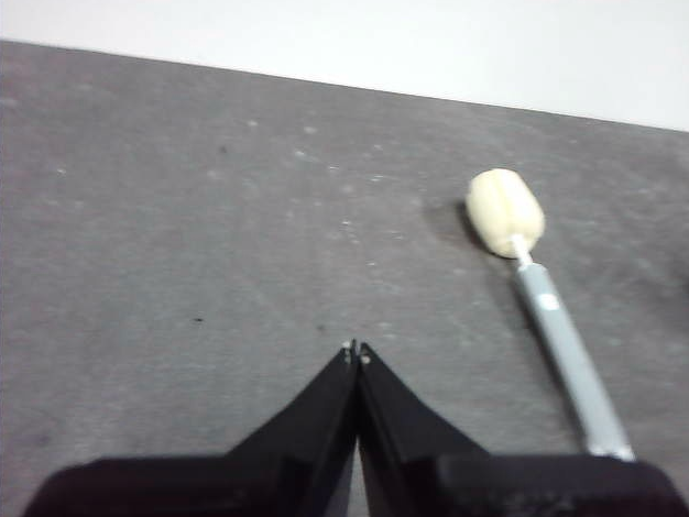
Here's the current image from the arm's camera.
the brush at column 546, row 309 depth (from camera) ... 0.34 meters.
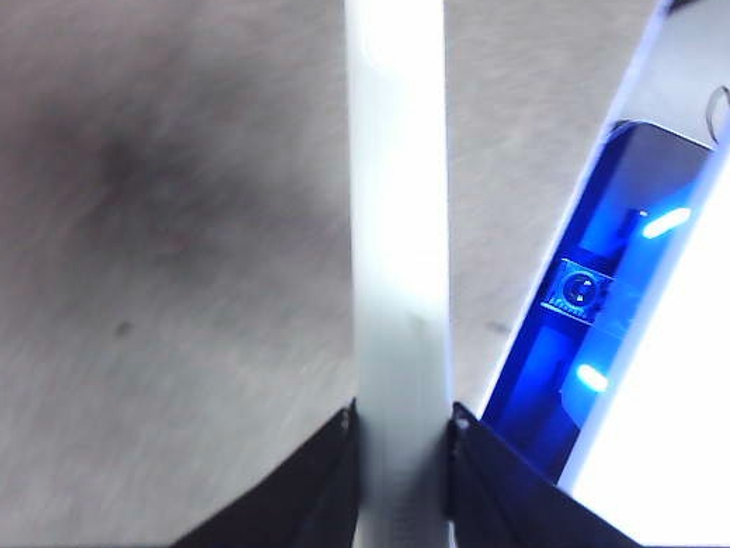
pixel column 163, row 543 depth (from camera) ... 0.28 meters.
